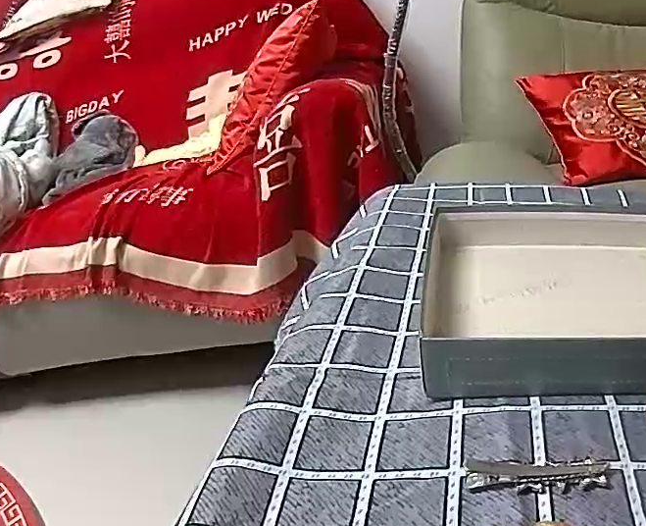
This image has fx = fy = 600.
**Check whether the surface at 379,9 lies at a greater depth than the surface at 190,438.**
Yes

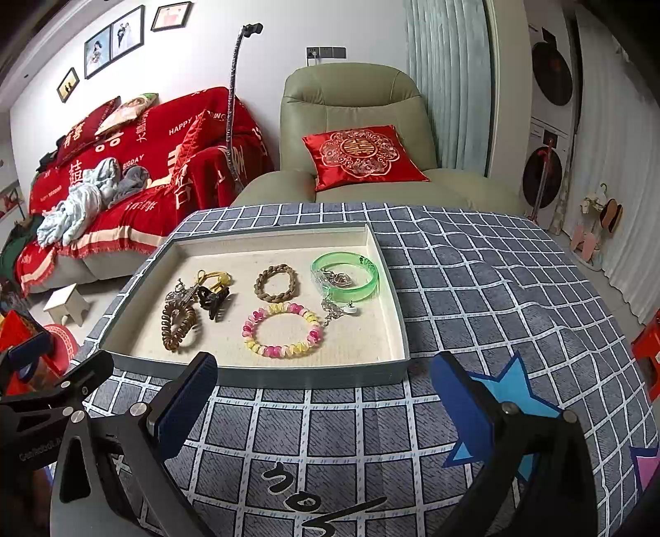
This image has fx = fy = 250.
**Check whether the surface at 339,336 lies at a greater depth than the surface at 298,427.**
Yes

